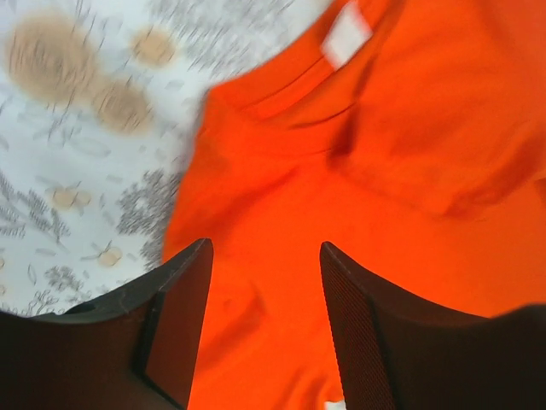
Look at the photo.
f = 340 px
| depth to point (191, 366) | 11.4 cm |
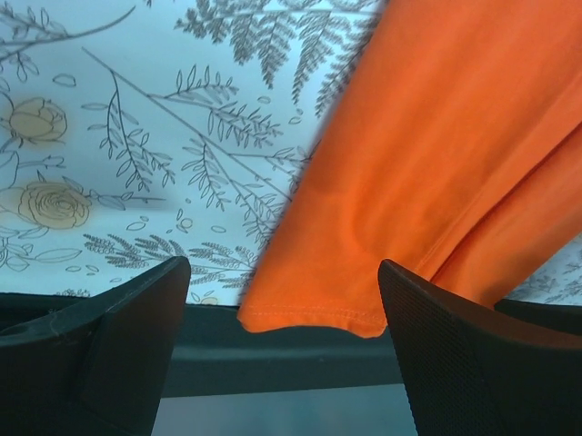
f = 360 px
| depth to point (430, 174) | 19.0 cm |
